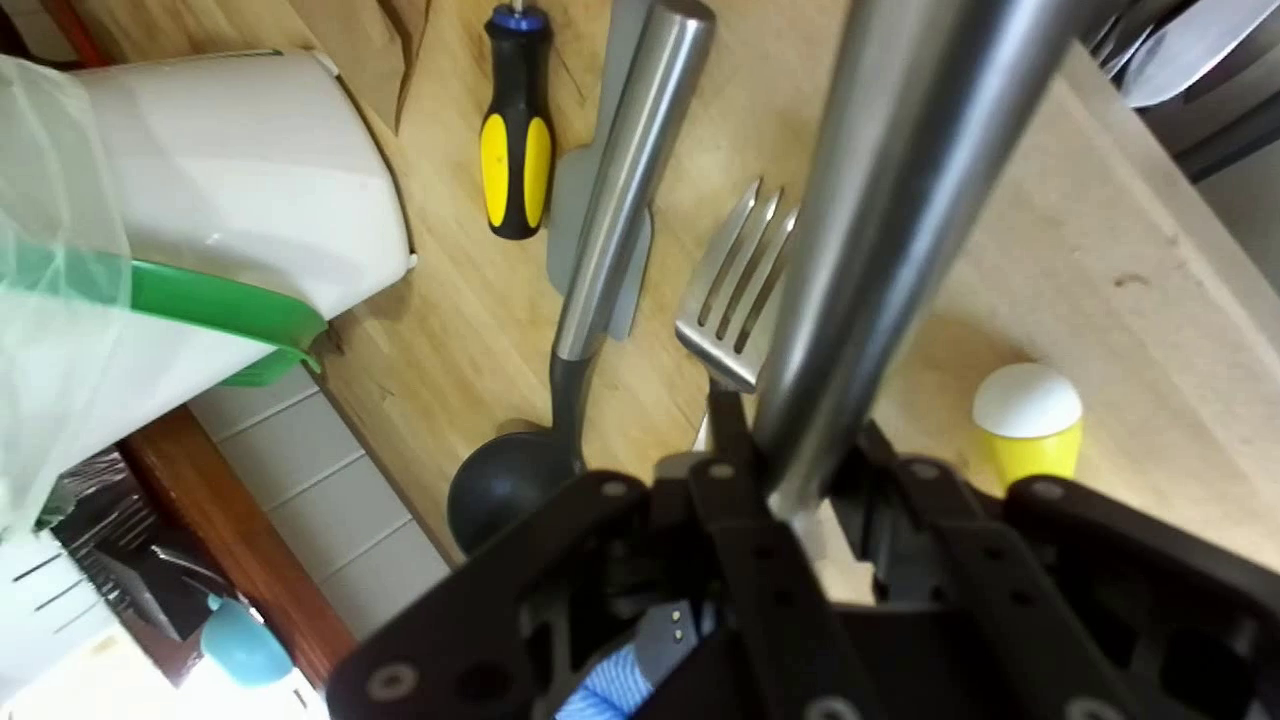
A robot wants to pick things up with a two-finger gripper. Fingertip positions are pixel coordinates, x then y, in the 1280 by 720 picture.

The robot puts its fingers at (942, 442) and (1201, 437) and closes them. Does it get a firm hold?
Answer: Yes

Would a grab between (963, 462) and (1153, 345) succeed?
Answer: Yes

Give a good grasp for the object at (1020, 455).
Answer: [[963, 404], [1136, 401]]

